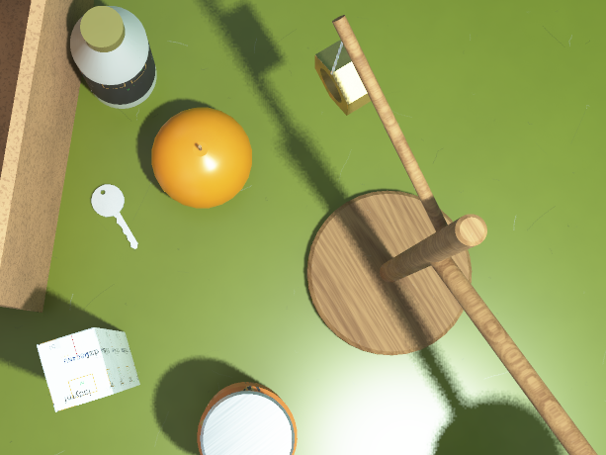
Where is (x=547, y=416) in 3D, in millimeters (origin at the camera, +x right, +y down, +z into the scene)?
(138, 107, 608)

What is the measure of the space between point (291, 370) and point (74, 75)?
290 millimetres

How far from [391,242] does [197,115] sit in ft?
0.609

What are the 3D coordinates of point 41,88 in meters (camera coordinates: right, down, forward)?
(-0.179, -0.095, 0.726)

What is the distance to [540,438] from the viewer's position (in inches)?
33.79

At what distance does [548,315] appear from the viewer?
34.26 inches

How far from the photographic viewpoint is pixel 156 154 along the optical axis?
810mm

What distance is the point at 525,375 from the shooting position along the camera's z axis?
0.618 m

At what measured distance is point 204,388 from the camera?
847 mm

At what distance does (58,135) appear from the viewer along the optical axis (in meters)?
0.810

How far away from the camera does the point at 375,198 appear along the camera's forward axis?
2.816ft

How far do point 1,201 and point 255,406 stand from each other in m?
0.217

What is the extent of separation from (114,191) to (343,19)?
350 mm

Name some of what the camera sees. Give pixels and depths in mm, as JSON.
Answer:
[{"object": "nut", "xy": [341, 79], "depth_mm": 655}, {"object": "box", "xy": [87, 366], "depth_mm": 663}]

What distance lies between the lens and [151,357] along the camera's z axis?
847mm
